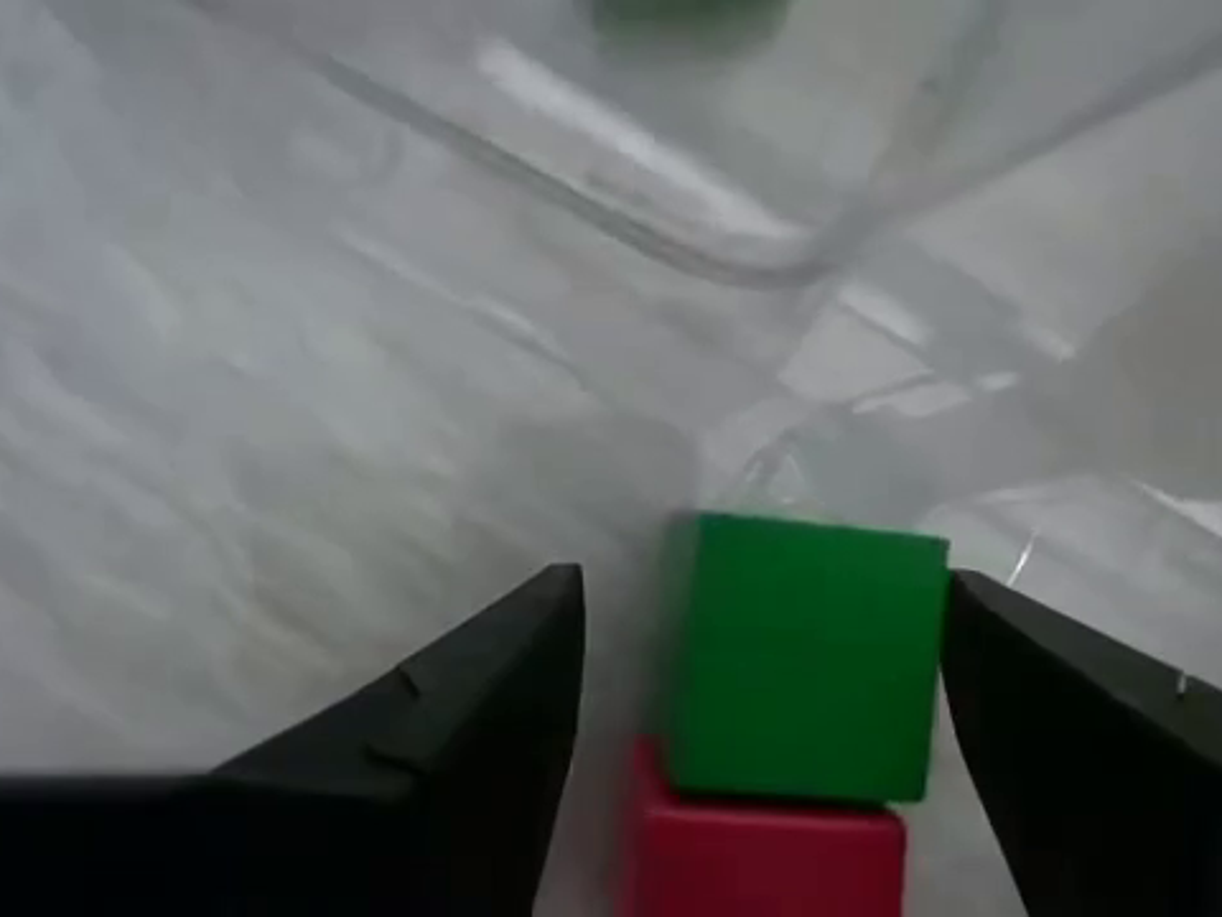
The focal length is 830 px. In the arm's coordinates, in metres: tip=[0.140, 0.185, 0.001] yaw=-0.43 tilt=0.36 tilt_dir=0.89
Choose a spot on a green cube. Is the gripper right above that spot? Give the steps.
Green cube: pixel (805, 663)
Where the gripper would land: (774, 601)
Offset right in the image ~ 0.000 m
Offset up in the image ~ -0.004 m
Image right, in the arm's axes = (cos(yaw), sin(yaw)) = (cos(-0.43), sin(-0.43)) = (0.909, -0.417)
Image up, in the arm's axes = (-sin(yaw), cos(yaw)) = (0.417, 0.909)
Move = offset right * image right + offset up * image up = 0.000 * (0.909, -0.417) + (-0.004) * (0.417, 0.909) = (-0.002, -0.004) m
New position = tip + move = (0.140, 0.185) + (-0.002, -0.004) = (0.138, 0.181) m
Distance to move = sqrt((-0.002)**2 + (-0.004)**2) = 0.004 m
Lined up (within 0.02 m)? 0.004 < 0.02, so yes
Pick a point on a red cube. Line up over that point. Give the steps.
Red cube: pixel (731, 857)
Where the gripper would land: (774, 601)
Offset right in the image ~ -0.008 m
Offset up in the image ~ -0.025 m
Image right, in the arm's axes = (cos(yaw), sin(yaw)) = (cos(-0.43), sin(-0.43)) = (0.909, -0.417)
Image up, in the arm's axes = (-sin(yaw), cos(yaw)) = (0.417, 0.909)
Move = offset right * image right + offset up * image up = -0.008 * (0.909, -0.417) + (-0.025) * (0.417, 0.909) = (-0.018, -0.019) m
New position = tip + move = (0.140, 0.185) + (-0.018, -0.019) = (0.122, 0.166) m
Distance to move = sqrt((-0.018)**2 + (-0.019)**2) = 0.026 m
Lined up before moving (within 0.02 m)? 0.026 >= 0.02, so no
